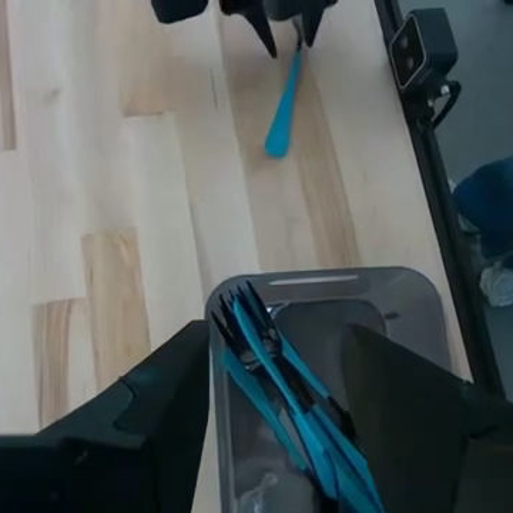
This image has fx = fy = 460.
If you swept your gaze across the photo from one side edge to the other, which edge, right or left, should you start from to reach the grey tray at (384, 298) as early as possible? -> right
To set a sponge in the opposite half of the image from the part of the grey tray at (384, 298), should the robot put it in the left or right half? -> left
